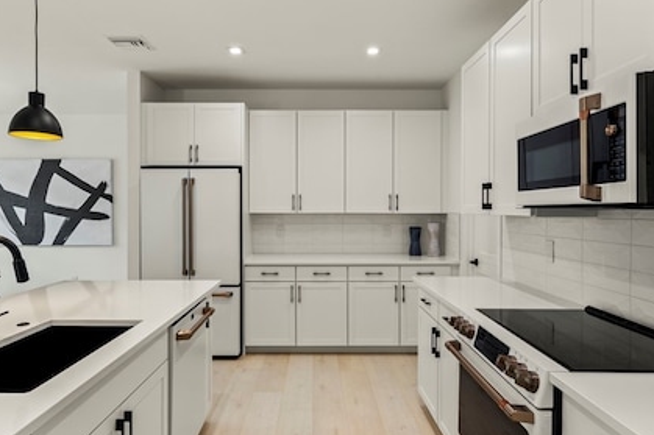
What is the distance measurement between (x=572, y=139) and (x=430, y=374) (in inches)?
68.3

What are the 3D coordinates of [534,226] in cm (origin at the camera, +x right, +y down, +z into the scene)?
(125, 6, 281)

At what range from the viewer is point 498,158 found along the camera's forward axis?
8.19ft

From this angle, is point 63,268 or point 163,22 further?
point 63,268

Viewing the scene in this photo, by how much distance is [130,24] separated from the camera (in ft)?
10.2

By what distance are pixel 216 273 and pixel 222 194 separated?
0.73m

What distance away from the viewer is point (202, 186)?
4.15m

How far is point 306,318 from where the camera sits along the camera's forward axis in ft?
14.0

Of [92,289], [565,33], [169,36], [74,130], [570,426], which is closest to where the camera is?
[570,426]

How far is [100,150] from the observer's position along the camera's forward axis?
19.7 ft

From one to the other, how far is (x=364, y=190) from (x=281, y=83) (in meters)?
1.38

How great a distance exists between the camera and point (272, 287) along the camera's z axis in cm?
426

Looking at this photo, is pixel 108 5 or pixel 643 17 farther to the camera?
pixel 108 5

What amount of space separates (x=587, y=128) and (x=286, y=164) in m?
3.22

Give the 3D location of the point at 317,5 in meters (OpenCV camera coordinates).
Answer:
(-0.06, -1.33, 2.84)

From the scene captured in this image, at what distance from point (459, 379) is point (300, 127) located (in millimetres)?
2986

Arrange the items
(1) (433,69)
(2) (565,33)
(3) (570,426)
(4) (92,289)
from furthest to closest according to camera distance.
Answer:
1. (1) (433,69)
2. (4) (92,289)
3. (2) (565,33)
4. (3) (570,426)

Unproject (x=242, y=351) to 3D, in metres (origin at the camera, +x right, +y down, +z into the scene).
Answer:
(-0.79, 1.24, 4.23)

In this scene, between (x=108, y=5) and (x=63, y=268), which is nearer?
(x=108, y=5)

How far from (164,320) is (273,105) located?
3.28m

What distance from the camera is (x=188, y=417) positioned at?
2.33m

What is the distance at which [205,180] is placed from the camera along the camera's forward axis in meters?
4.15

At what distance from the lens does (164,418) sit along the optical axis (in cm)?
199
